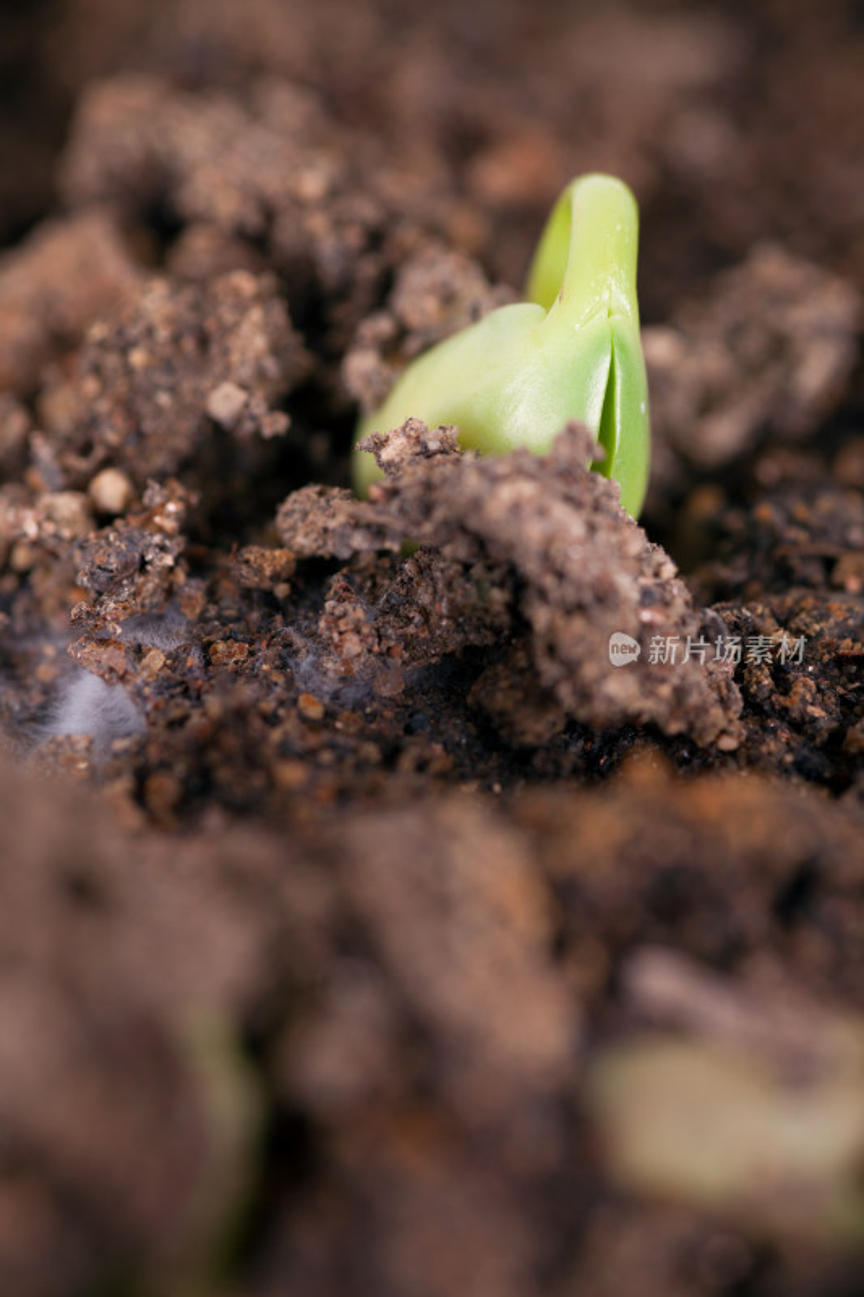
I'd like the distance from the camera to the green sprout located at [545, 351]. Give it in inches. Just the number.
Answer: 2.7
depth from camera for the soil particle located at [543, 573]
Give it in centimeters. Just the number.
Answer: 6.2
